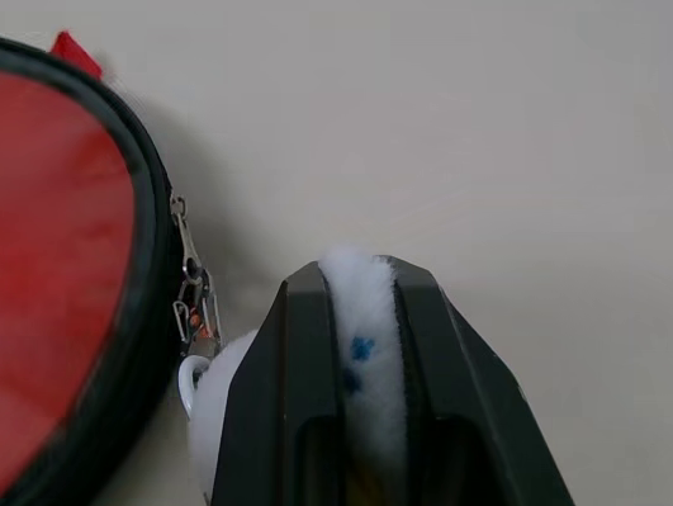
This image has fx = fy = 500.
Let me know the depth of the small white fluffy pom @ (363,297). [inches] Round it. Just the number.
3
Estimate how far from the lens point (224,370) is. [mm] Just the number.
88
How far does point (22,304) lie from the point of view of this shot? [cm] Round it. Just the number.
11
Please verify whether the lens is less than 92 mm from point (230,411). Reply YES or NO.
YES.
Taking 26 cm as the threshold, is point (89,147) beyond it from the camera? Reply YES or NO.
NO.
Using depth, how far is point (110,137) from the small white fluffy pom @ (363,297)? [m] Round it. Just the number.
0.09
